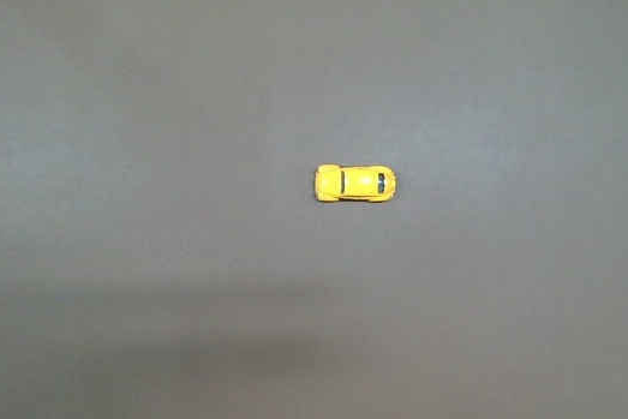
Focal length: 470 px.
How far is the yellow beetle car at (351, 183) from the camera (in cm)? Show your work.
Physical size ≈ 10.2 cm
Edge pixels: (315, 183), (395, 183)
Size in pixels = 395 - 315 = 80 px
Depth = focal length × physical size / size in pixels = 470 × 10.2 / 80 = 59.9 cm
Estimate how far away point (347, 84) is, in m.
0.607
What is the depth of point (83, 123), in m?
0.618
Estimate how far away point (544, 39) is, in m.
0.592
